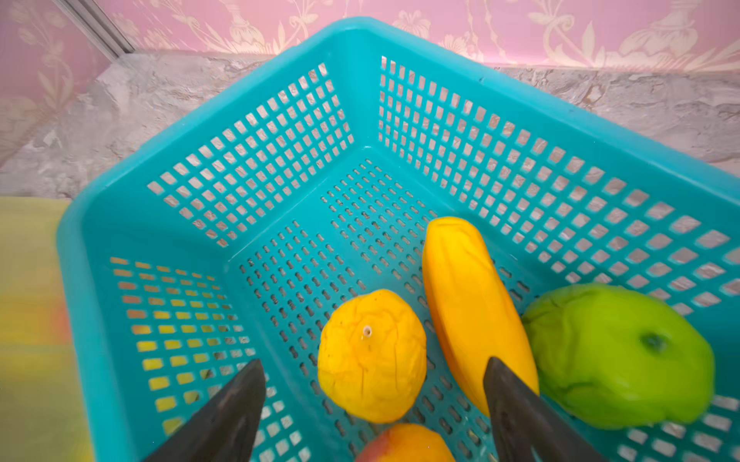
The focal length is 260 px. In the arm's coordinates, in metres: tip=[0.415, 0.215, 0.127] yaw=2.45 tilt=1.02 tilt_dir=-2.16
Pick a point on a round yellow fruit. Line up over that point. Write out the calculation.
Round yellow fruit: pixel (372, 356)
Where the gripper would land: (382, 378)
Gap right in the picture ≈ -0.004 m
Gap up in the picture ≈ 0.010 m
Picture right, in the arm's axes = (cos(yaw), sin(yaw)) = (cos(2.45), sin(2.45)) = (-0.770, 0.638)
Picture up, in the arm's axes = (-sin(yaw), cos(yaw)) = (-0.638, -0.770)
Move = gap right × picture right + gap up × picture up = -0.004 × (-0.770, 0.638) + 0.010 × (-0.638, -0.770) = (-0.003, -0.010) m
Target = tip + move = (0.415, 0.215) + (-0.003, -0.010) = (0.412, 0.205) m
Length of the move = √((-0.003)² + (-0.010)²) = 0.010 m
Lined up before moving (within 0.02 m)? 0.010 < 0.02, so yes
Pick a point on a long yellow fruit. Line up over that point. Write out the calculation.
Long yellow fruit: pixel (472, 295)
Where the gripper would land: (382, 378)
Gap right in the picture ≈ 0.055 m
Gap up in the picture ≈ 0.042 m
Picture right, in the arm's axes = (cos(yaw), sin(yaw)) = (cos(2.45), sin(2.45)) = (-0.770, 0.638)
Picture up, in the arm's axes = (-sin(yaw), cos(yaw)) = (-0.638, -0.770)
Move = gap right × picture right + gap up × picture up = 0.055 × (-0.770, 0.638) + 0.042 × (-0.638, -0.770) = (-0.069, 0.003) m
Target = tip + move = (0.415, 0.215) + (-0.069, 0.003) = (0.346, 0.218) m
Length of the move = √((-0.069)² + 0.003²) = 0.069 m
Lined up before moving (within 0.02 m)? 0.069 ≥ 0.02, so no
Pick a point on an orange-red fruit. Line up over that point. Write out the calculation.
Orange-red fruit: pixel (404, 444)
Where the gripper would land: (382, 378)
Gap right in the picture ≈ 0.009 m
Gap up in the picture ≈ -0.028 m
Picture right, in the arm's axes = (cos(yaw), sin(yaw)) = (cos(2.45), sin(2.45)) = (-0.770, 0.638)
Picture up, in the arm's axes = (-sin(yaw), cos(yaw)) = (-0.638, -0.770)
Move = gap right × picture right + gap up × picture up = 0.009 × (-0.770, 0.638) + (-0.028) × (-0.638, -0.770) = (0.011, 0.027) m
Target = tip + move = (0.415, 0.215) + (0.011, 0.027) = (0.426, 0.242) m
Length of the move = √(0.011² + 0.027²) = 0.029 m
Lined up before moving (within 0.02 m)? 0.029 ≥ 0.02, so no
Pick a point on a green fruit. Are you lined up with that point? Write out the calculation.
Green fruit: pixel (617, 356)
Where the gripper would land: (382, 378)
Gap right in the picture ≈ 0.109 m
Gap up in the picture ≈ 0.007 m
Picture right, in the arm's axes = (cos(yaw), sin(yaw)) = (cos(2.45), sin(2.45)) = (-0.770, 0.638)
Picture up, in the arm's axes = (-sin(yaw), cos(yaw)) = (-0.638, -0.770)
Move = gap right × picture right + gap up × picture up = 0.109 × (-0.770, 0.638) + 0.007 × (-0.638, -0.770) = (-0.088, 0.064) m
Target = tip + move = (0.415, 0.215) + (-0.088, 0.064) = (0.327, 0.279) m
Length of the move = √((-0.088)² + 0.064²) = 0.109 m
Lined up (within 0.02 m)? 0.109 ≥ 0.02, so no
